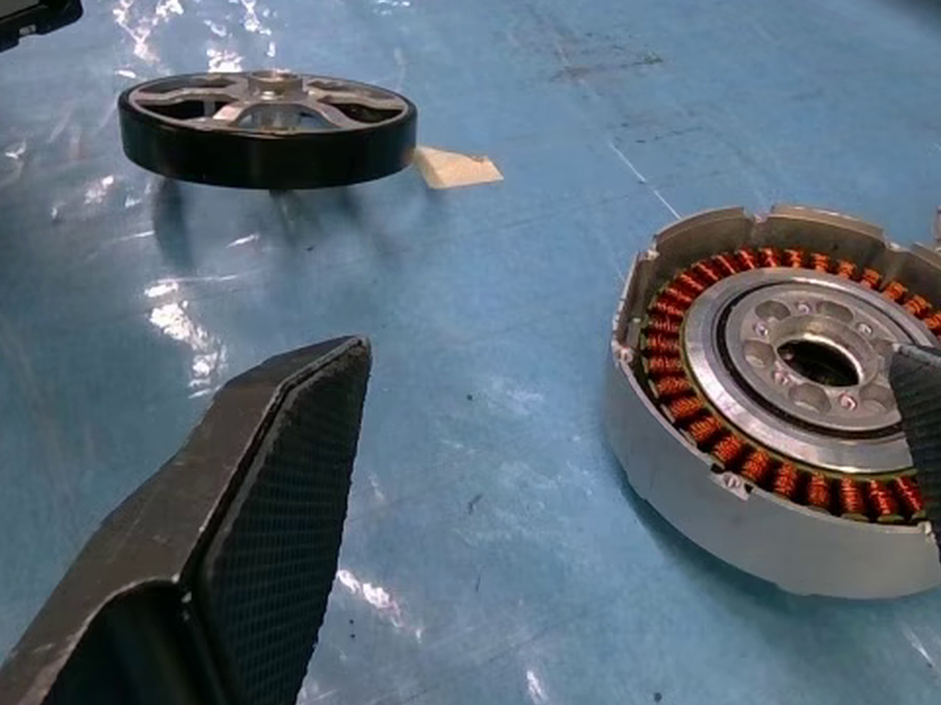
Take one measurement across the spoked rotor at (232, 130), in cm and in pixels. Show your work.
Physical size ≈ 7.5 cm
Edges: (122, 130), (416, 130)
Apparent size = 416 − 122 = 294 px
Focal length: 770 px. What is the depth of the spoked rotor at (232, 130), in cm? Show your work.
Depth = focal length × physical size ÷ apparent size = 770 × 7.5 ÷ 294 = 19.6 cm
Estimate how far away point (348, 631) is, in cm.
13.8
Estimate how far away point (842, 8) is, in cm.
39.4
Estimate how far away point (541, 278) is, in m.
0.212
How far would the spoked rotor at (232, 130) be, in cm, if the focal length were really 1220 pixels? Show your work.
Depth = focal length × physical size ÷ apparent size = 1220 × 7.5 ÷ 294 = 31.1 cm
